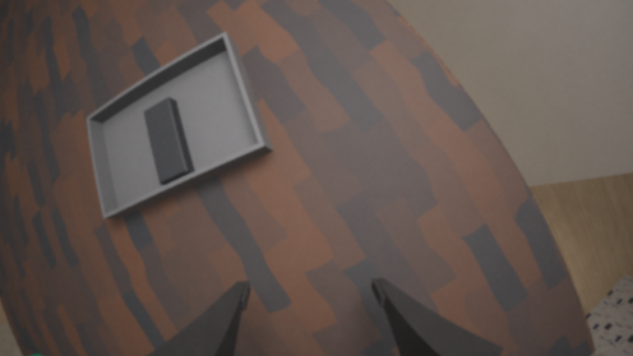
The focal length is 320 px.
Who is nearer to the camera, the spot at (226, 87) or the spot at (63, 78)?
The spot at (226, 87)

Between the block at (167, 142) and the tray at (202, 121), how far is it?
3.0 cm

Is the tray at (202, 121) in excess of 10 cm from the lens?
Yes

Tell which is farther away: the block at (167, 142) or the spot at (456, 27).
The spot at (456, 27)

